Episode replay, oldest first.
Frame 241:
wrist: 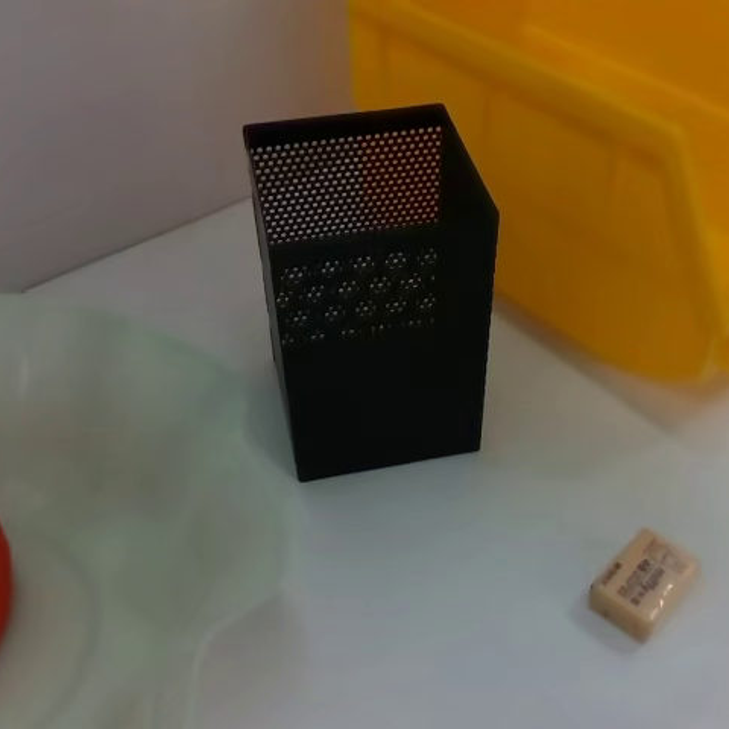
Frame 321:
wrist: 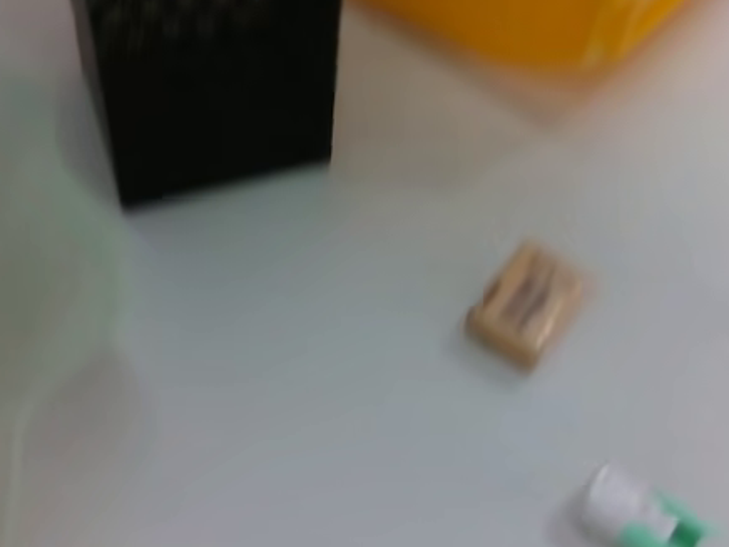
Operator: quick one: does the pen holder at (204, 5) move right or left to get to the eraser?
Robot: right
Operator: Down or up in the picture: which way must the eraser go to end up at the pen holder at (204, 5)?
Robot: up
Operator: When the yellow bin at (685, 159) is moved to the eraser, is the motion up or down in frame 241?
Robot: down
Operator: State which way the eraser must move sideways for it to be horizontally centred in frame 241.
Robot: left
